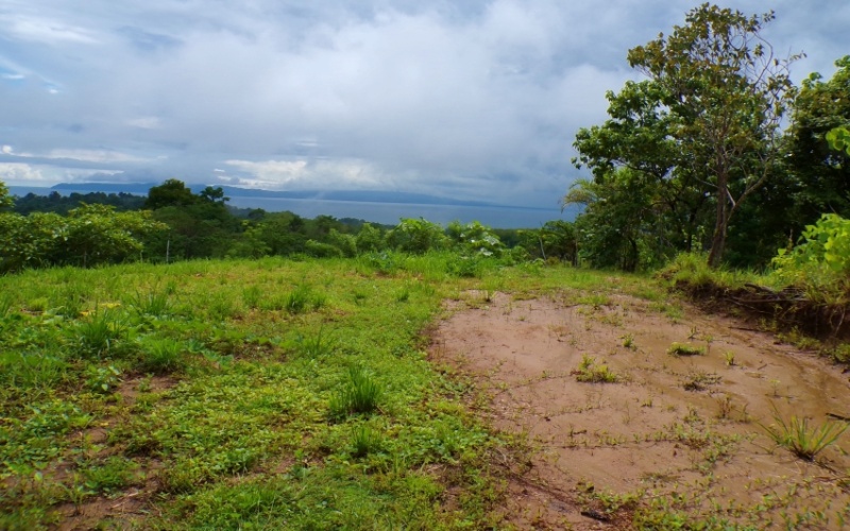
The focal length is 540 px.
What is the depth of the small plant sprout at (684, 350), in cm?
480.9
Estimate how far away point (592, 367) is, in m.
4.18
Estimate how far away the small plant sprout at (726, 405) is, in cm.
367.0
